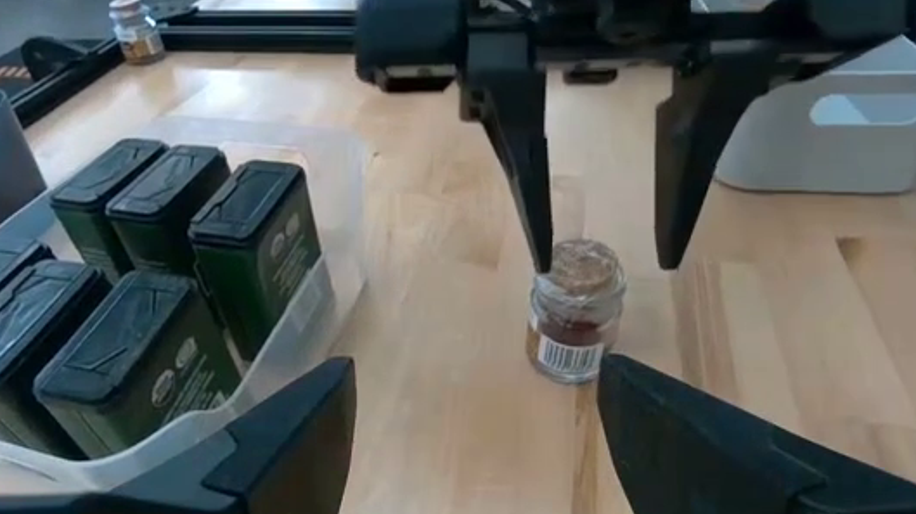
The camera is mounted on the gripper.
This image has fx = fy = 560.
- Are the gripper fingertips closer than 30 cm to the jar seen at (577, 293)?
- Yep.
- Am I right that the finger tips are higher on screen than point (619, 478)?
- Yep.
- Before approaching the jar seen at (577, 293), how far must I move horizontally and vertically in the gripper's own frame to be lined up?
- Right: 5.4 cm, then down: 2.3 cm.
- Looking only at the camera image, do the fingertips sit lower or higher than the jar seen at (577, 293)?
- Lower.
